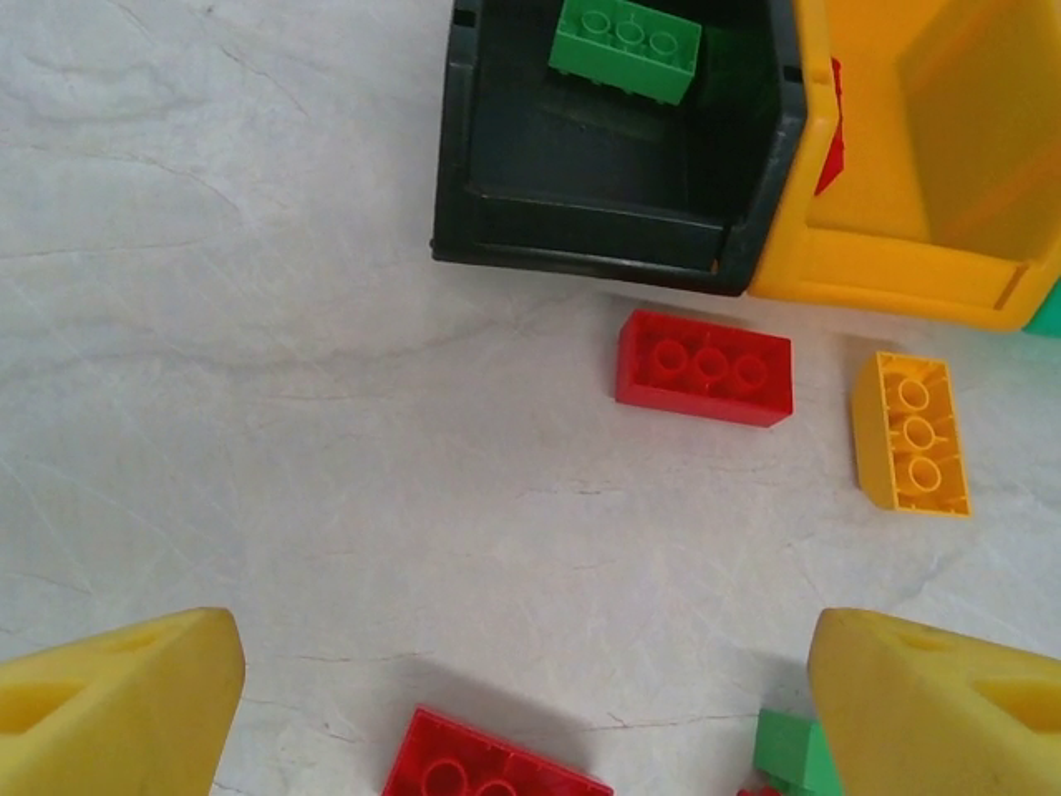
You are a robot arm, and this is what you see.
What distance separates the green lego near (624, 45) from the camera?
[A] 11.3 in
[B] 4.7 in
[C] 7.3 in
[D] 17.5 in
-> A
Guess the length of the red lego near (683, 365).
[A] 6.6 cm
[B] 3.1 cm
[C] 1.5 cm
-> A
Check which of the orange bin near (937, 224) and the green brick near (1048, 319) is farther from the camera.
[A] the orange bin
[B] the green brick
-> A
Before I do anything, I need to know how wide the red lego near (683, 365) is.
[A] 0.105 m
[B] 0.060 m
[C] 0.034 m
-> C
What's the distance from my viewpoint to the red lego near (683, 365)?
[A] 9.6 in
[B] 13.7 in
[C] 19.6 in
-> A
